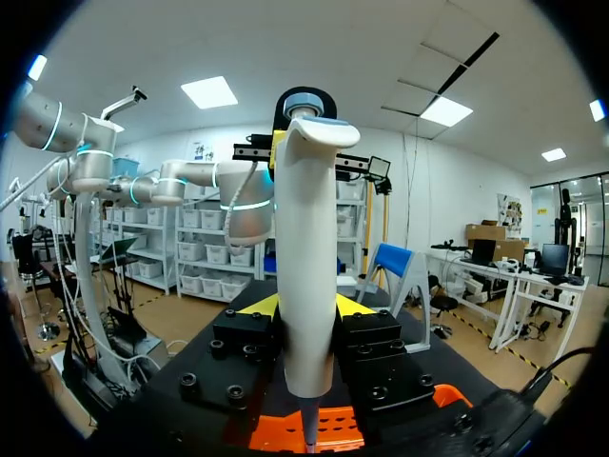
depth from camera for the spot at [324, 52]
I need it in m. A rough figure will do.
Answer:
1.3
What distance is the spot at [381, 188] from the camera at (m)? A rough figure will do.
Answer:
2.4
How much distance separates the camera from the spot at [470, 253] (m)? A rough figure will do.
Answer:
1.8
